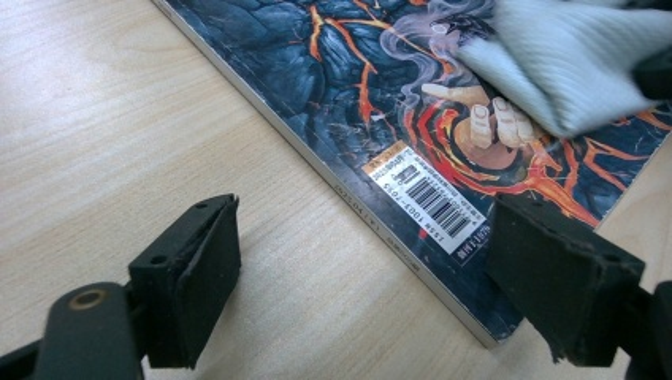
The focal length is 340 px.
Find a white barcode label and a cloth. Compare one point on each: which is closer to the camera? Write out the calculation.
White barcode label: pixel (433, 201), depth ≈ 11.3 cm
Cloth: pixel (566, 51), depth ≈ 13.5 cm
Depths: 11.3 < 13.5
Answer: white barcode label
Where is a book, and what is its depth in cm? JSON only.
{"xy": [344, 67], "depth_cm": 14.2}
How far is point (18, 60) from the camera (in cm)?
13.5
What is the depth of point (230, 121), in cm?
13.2
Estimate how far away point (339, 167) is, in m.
0.117
